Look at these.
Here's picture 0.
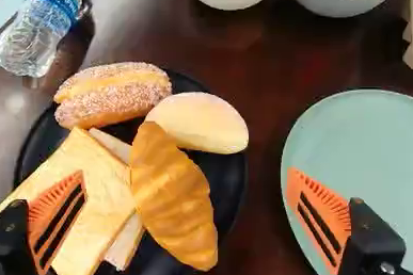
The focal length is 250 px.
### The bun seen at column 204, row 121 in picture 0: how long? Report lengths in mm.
108 mm

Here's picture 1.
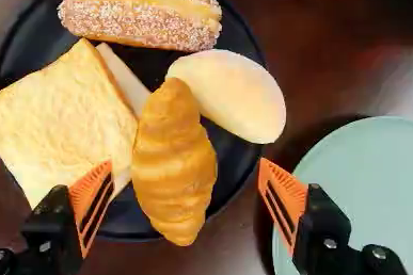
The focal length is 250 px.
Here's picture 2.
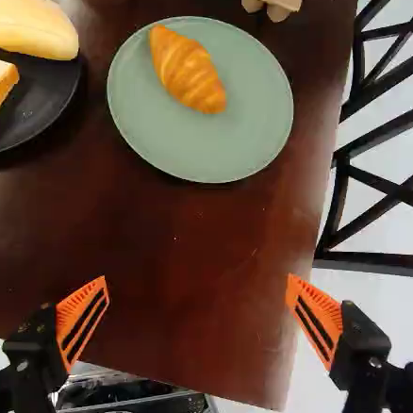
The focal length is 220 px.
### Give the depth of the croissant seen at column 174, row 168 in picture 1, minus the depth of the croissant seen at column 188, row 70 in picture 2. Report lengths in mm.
-102 mm

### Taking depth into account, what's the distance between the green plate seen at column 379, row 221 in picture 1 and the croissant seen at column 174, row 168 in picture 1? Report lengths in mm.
255 mm

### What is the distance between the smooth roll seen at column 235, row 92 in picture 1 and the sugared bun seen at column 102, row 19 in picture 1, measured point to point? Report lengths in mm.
118 mm

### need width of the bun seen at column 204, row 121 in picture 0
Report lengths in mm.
60 mm

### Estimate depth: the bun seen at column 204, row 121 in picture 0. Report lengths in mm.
264 mm

